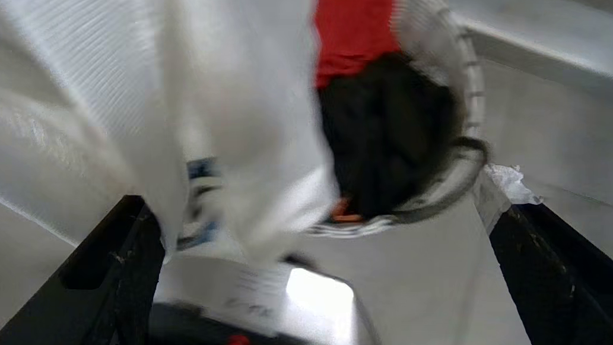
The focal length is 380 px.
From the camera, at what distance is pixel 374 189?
480 mm

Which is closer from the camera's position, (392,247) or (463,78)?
(463,78)

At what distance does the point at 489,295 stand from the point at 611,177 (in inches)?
15.59

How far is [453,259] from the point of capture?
0.793 m

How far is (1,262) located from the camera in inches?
26.09

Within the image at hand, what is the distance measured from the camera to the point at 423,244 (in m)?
0.793

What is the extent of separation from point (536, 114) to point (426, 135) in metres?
0.542

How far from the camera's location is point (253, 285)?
509mm

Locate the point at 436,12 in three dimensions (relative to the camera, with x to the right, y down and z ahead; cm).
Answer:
(17.0, -20.9, 51.3)

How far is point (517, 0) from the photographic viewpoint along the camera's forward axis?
28.23 inches

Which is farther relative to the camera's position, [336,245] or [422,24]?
[336,245]

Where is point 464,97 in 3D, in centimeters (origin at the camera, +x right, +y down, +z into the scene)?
(20.1, -9.5, 49.6)

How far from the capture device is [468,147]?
1.506ft

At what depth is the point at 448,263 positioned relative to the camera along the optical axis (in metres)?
0.791

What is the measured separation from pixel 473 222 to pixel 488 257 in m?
0.079

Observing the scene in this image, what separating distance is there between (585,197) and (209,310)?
83.3cm
